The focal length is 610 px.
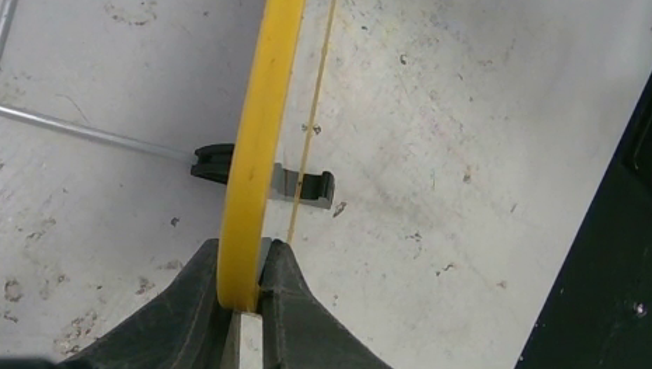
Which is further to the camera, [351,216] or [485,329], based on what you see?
[485,329]

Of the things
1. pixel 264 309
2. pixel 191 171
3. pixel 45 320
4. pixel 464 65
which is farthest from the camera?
pixel 464 65

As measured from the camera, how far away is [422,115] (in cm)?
36.9

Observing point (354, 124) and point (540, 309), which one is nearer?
point (354, 124)

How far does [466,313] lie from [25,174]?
0.255 meters

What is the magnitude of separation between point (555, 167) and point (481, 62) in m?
0.091

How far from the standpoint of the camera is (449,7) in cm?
39.1

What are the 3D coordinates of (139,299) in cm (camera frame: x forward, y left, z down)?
(26.7, 8.4, 5.2)

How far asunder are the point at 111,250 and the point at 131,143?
1.93 inches

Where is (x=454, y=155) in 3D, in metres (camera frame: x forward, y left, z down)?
(0.378, -0.078, -0.018)

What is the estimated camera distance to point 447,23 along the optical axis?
1.275 feet

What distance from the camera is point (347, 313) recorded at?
0.324 m

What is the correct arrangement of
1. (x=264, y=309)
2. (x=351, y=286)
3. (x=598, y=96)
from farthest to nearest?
(x=598, y=96) > (x=351, y=286) > (x=264, y=309)

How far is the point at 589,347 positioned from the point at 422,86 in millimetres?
209

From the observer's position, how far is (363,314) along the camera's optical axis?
330mm

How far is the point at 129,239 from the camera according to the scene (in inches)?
10.52

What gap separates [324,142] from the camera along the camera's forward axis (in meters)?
0.329

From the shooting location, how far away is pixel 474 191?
0.383m

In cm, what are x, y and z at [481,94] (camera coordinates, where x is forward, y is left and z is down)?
(39.6, -9.8, -5.7)

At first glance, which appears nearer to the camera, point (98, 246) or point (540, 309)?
point (98, 246)

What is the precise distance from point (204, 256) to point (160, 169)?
0.162m

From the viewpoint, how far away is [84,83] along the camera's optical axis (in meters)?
0.265

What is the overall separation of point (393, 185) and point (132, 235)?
0.497ft
